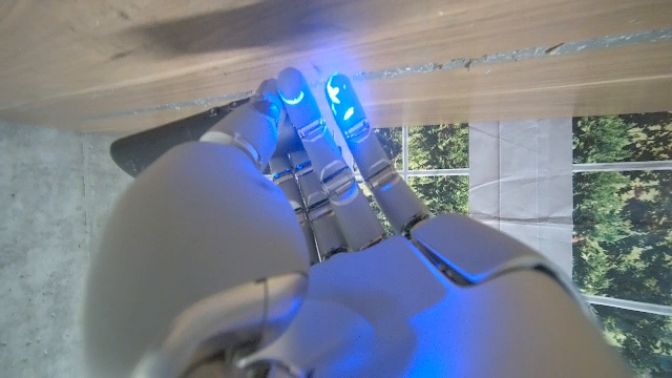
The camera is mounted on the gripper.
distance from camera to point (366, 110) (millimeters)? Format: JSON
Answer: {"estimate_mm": 373}
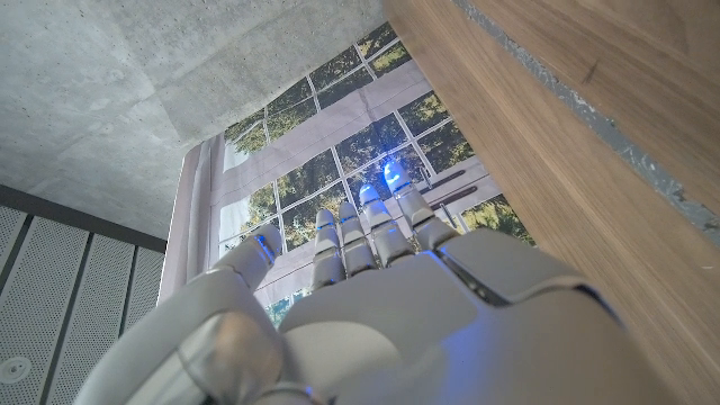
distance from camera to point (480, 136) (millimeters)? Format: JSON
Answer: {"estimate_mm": 489}
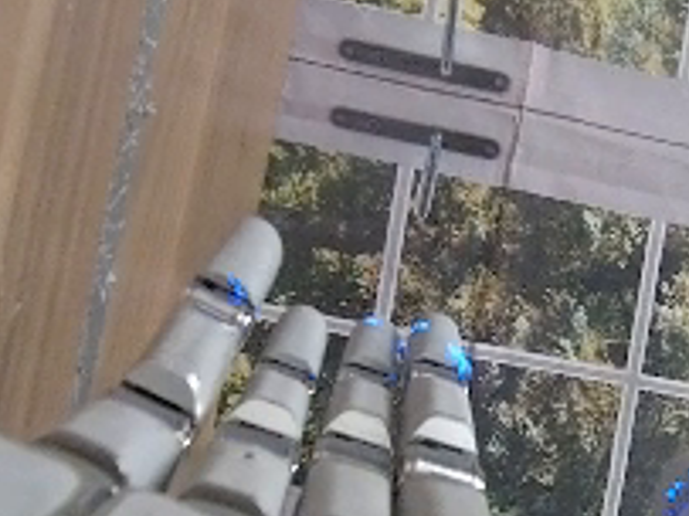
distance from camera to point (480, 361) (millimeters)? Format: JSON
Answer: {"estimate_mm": 555}
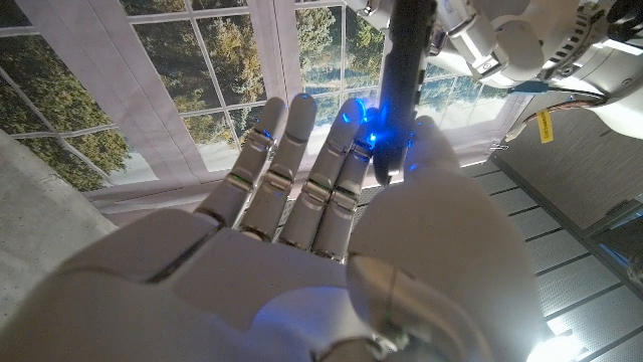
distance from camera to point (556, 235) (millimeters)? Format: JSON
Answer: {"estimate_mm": 1586}
